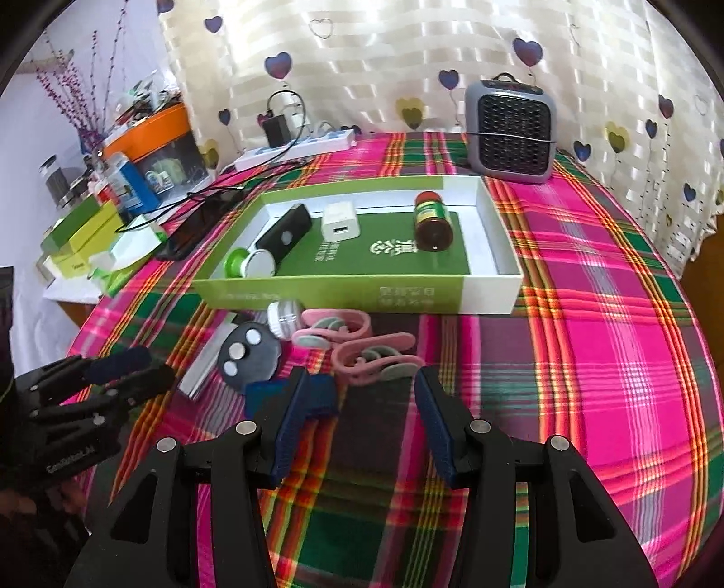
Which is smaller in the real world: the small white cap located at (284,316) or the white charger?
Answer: small white cap
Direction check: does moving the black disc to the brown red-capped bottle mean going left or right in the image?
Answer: right
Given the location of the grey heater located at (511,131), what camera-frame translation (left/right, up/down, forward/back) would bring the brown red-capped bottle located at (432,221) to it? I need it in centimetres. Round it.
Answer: 12 to the right, 14 up and 5 forward
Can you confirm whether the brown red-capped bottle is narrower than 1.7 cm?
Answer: no
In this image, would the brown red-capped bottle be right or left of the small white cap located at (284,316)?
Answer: right
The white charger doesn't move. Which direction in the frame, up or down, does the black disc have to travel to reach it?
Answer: up
